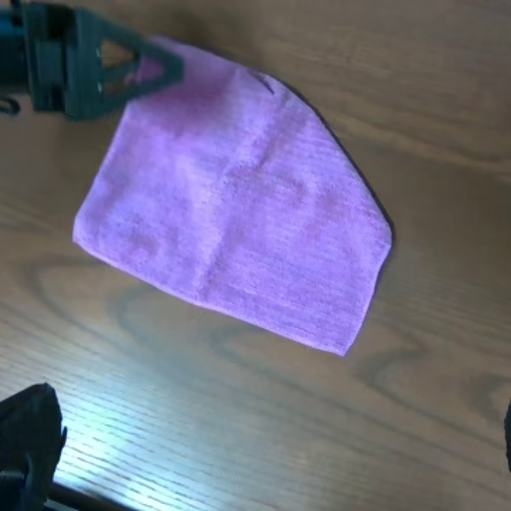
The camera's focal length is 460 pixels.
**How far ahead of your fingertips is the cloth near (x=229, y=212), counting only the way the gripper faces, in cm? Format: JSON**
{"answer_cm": 34.0}

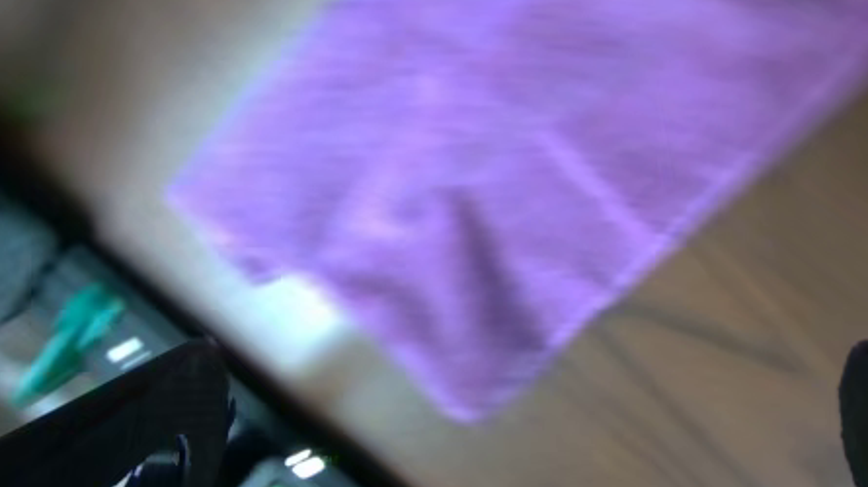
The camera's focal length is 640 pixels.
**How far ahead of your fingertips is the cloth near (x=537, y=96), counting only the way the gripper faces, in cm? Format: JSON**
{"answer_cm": 21.4}

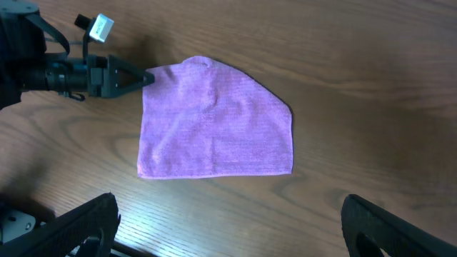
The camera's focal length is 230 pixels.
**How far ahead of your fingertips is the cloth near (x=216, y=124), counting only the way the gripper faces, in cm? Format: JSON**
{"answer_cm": 33.2}

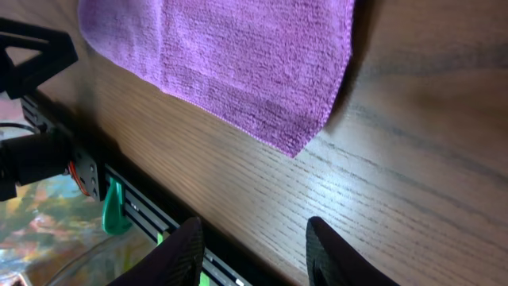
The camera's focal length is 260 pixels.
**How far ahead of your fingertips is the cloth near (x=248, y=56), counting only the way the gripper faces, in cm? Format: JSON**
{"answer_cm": 10.3}

